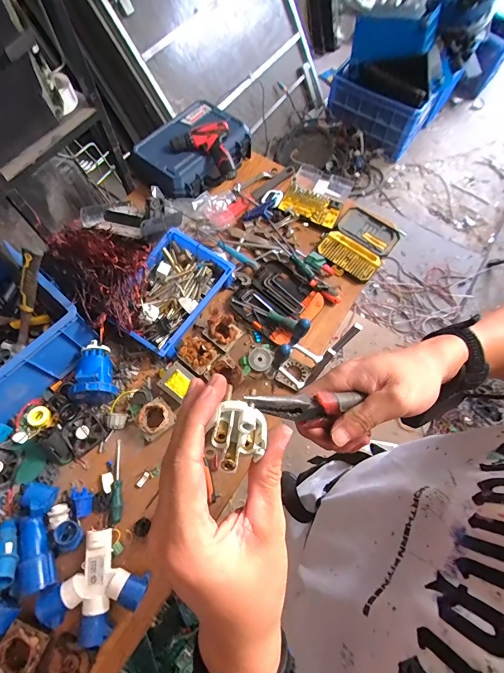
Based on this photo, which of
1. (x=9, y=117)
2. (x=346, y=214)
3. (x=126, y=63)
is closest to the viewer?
(x=9, y=117)

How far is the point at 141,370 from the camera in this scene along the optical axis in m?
0.889

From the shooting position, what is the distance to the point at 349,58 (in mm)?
2164

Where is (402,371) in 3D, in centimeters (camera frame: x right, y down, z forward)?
(11.5, 2.7, 25.7)

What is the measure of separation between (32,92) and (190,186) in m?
0.453

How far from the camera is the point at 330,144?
2284 millimetres

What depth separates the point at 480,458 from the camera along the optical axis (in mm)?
318

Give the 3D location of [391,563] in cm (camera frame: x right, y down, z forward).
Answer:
(12.6, 20.4, 30.2)

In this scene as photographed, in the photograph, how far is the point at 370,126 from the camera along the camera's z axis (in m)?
2.404

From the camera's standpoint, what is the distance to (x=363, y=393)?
262 mm

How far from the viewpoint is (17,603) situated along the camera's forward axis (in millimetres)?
665

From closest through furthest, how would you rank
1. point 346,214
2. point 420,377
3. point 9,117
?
point 420,377
point 9,117
point 346,214

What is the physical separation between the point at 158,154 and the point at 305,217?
19.77 inches

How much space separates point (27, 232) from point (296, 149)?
1.852 m

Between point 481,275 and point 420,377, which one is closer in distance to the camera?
point 420,377

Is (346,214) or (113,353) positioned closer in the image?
(113,353)

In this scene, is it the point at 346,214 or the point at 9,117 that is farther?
the point at 346,214

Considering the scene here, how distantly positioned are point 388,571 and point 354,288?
2.662 feet

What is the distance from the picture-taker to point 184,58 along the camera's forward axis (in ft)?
5.718

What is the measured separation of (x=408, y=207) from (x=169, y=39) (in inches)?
68.92

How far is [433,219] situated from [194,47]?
1.835m

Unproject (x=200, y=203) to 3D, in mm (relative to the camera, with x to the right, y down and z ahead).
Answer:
(-158, -405, 1028)

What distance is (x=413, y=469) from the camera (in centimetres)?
38.1
